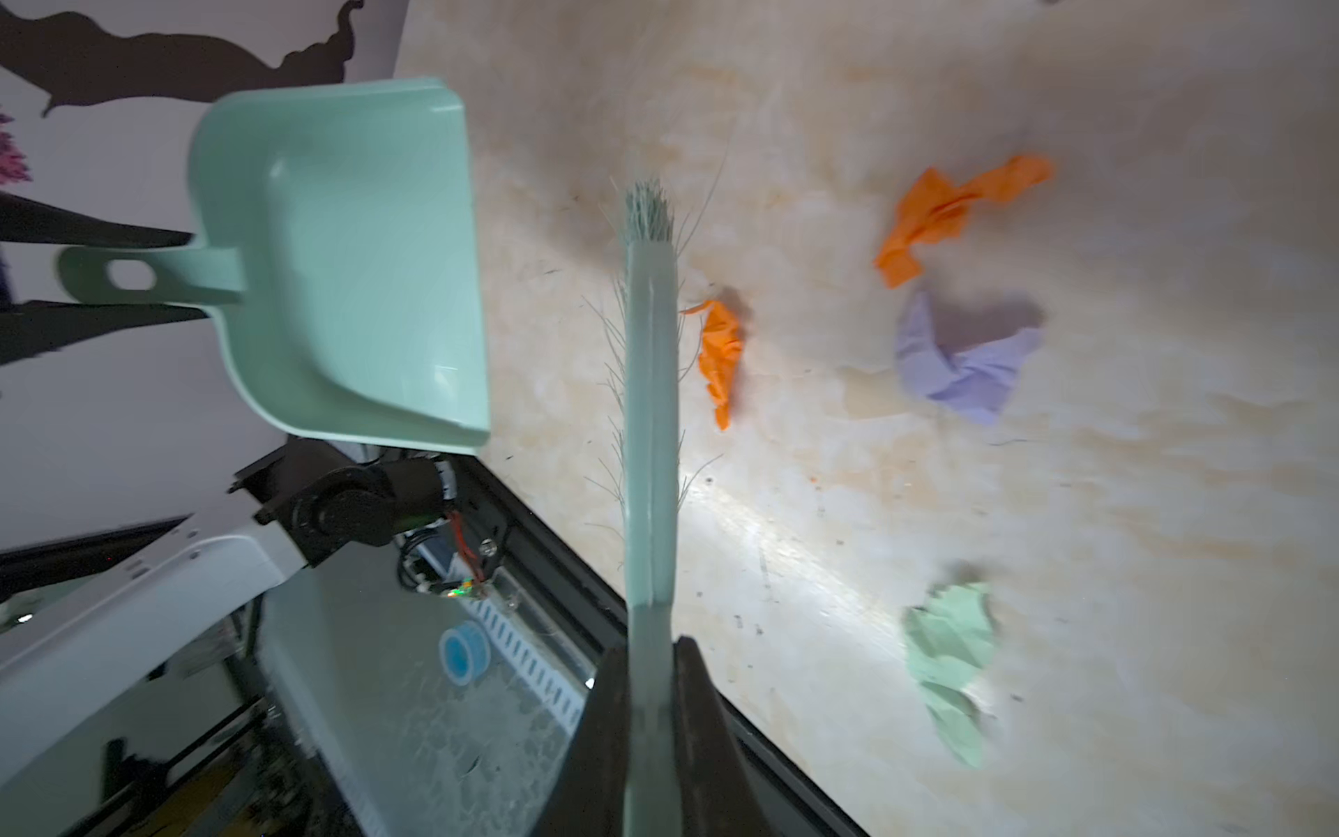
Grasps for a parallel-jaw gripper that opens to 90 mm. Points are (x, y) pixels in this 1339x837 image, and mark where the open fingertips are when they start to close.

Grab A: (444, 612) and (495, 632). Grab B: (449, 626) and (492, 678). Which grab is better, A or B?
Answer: B

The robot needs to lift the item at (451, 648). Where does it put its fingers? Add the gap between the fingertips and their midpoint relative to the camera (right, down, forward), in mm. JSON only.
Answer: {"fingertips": [[457, 613], [483, 686]], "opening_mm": 69, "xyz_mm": [-175, 230, 458]}

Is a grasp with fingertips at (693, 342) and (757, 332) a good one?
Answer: Yes

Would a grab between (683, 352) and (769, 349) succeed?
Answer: Yes

